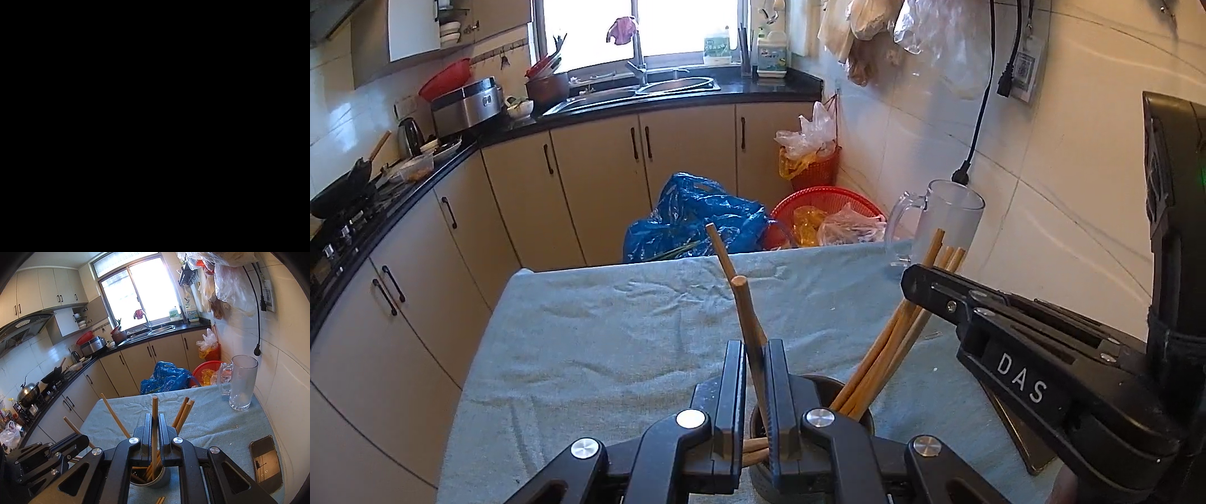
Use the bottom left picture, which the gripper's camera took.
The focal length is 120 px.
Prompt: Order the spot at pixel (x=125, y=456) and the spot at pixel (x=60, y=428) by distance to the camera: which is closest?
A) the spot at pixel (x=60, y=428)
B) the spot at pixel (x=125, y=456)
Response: B

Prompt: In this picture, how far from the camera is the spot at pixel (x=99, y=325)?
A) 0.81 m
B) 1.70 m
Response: B

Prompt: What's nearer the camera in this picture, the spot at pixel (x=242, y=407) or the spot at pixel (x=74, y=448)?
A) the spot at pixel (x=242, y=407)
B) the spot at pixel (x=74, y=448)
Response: B

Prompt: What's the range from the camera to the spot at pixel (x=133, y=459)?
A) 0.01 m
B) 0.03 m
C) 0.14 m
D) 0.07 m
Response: D

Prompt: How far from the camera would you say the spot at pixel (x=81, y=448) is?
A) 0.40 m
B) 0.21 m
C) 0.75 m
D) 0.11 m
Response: D

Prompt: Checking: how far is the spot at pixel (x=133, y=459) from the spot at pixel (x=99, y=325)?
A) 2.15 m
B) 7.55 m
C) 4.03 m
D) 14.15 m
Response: A

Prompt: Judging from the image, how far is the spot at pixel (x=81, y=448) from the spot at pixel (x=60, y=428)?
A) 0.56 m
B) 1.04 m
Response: B

